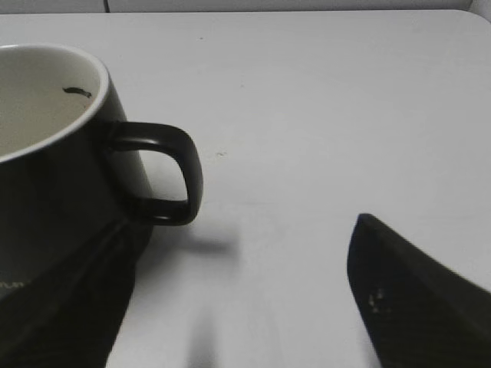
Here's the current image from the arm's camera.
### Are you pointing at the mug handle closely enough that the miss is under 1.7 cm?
nope

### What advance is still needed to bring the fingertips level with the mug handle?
3.6 cm ahead.

